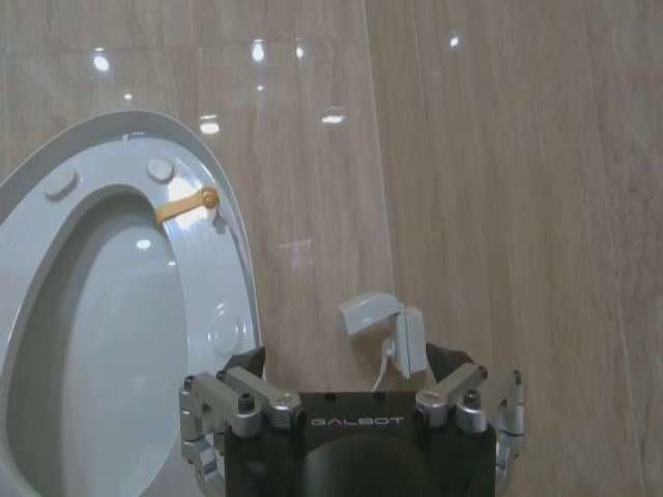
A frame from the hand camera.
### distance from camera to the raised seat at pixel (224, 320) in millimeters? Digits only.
420

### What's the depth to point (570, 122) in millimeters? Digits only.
304

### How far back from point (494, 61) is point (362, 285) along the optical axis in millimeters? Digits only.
431

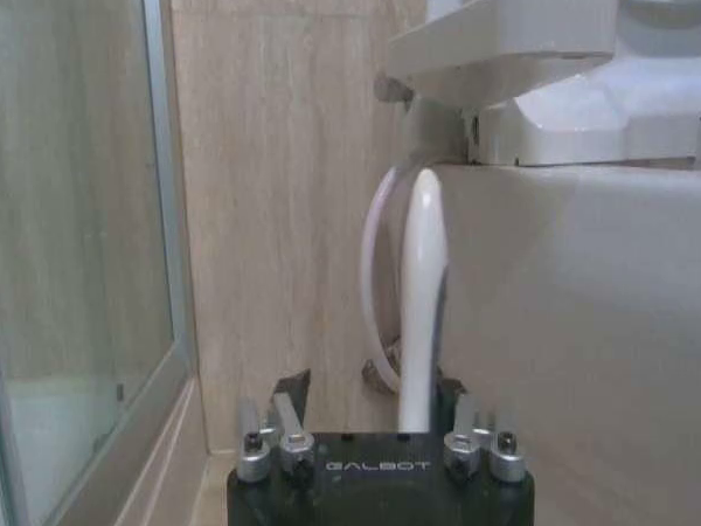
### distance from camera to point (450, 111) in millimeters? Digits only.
447

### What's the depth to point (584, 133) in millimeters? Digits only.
294

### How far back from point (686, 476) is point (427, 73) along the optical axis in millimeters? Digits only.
111

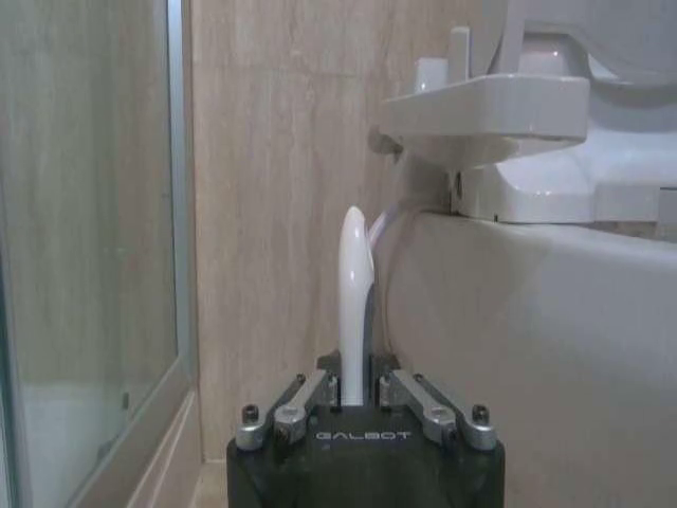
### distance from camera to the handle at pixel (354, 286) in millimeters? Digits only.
176

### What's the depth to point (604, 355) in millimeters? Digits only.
203

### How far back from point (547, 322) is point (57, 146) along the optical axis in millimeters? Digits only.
138

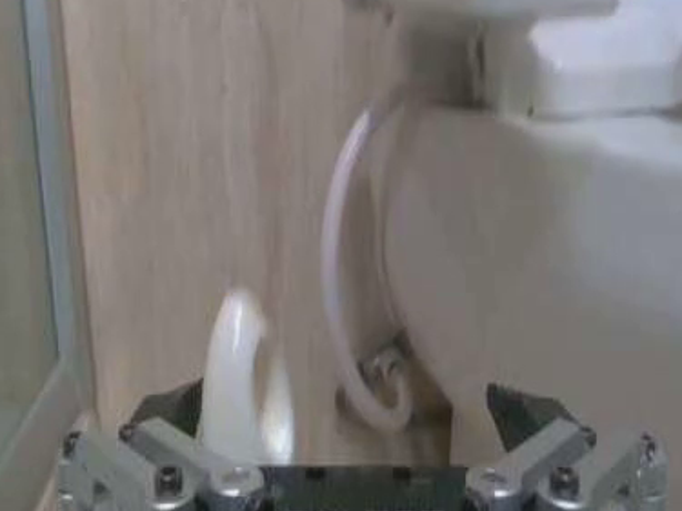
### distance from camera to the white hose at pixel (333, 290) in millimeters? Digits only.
502

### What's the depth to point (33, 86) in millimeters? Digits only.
644

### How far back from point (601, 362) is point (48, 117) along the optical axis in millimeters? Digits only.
359

